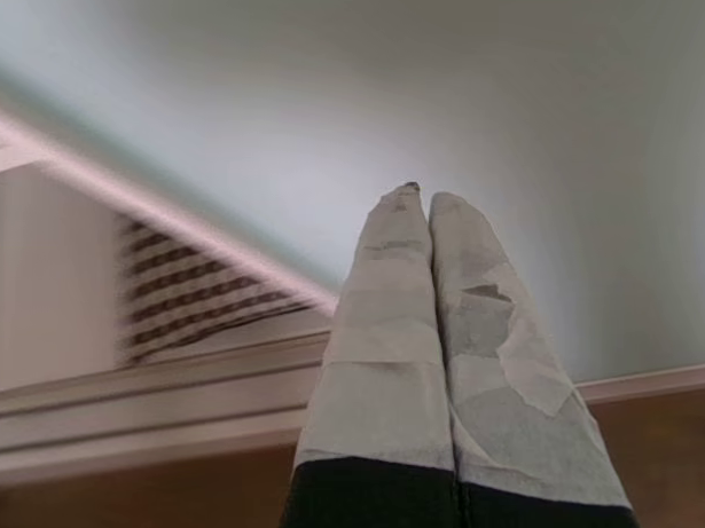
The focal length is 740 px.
What's the length of the vector from pixel (22, 212) to pixel (25, 385)?
(A) 22.7 centimetres (B) 14.7 centimetres (C) 34.9 centimetres (D) 53.8 centimetres
A
Work out which of pixel (22, 212) and pixel (135, 283) is closer to the camera.
(A) pixel (135, 283) (B) pixel (22, 212)
A
Guess how far pixel (25, 385) is from the lens.
(A) 60.0 centimetres (B) 89.4 centimetres
B
For the log: distance between pixel (139, 264) and pixel (126, 375)?
(A) 24.9 centimetres (B) 17.3 centimetres
B
